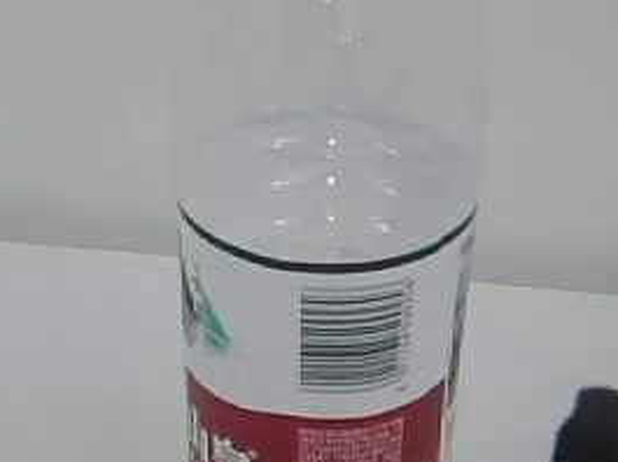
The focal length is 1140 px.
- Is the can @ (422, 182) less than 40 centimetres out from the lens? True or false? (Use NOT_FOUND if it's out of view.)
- NOT_FOUND
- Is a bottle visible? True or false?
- true
